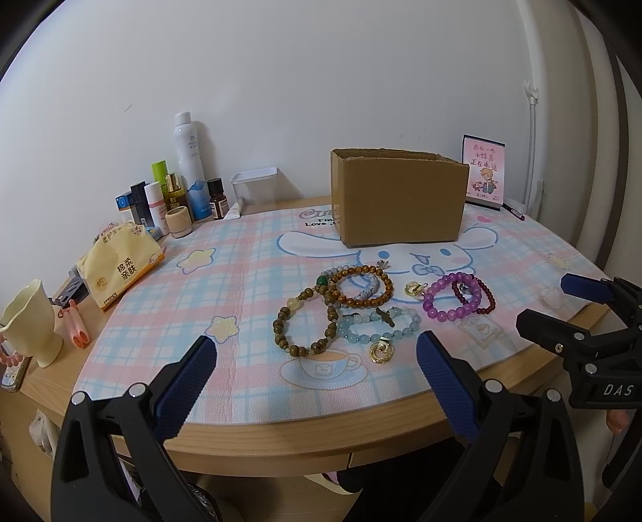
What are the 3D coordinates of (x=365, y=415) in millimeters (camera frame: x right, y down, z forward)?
(32, 98, 143)

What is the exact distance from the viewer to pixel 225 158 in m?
0.478

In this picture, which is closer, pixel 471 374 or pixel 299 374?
pixel 471 374

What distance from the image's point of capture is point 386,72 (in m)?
0.409

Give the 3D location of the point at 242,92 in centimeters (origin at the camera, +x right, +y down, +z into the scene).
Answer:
(-16.0, -37.3, 40.6)

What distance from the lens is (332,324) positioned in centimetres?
20.2

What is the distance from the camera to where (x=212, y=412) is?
0.476 feet

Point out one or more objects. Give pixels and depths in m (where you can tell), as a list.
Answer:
- dark wooden bead bracelet [304,321]
- tissue pack [120,264]: 0.264 m
- small gold clasp [415,289]: 0.241 m
- gold pendant [380,351]: 0.184 m

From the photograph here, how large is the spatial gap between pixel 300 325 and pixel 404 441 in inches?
5.15

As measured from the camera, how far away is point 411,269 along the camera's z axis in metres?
0.274

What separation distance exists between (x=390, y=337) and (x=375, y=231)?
6.15 inches

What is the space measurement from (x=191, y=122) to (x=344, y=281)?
1.562 ft

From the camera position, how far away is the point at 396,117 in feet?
1.544

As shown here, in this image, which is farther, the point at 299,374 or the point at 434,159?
the point at 434,159

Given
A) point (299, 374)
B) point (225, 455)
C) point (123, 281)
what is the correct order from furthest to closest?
point (123, 281) > point (299, 374) > point (225, 455)

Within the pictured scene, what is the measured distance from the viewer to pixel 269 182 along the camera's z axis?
44.9 centimetres

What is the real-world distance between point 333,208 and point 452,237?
18.2 centimetres

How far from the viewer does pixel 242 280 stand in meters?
0.279
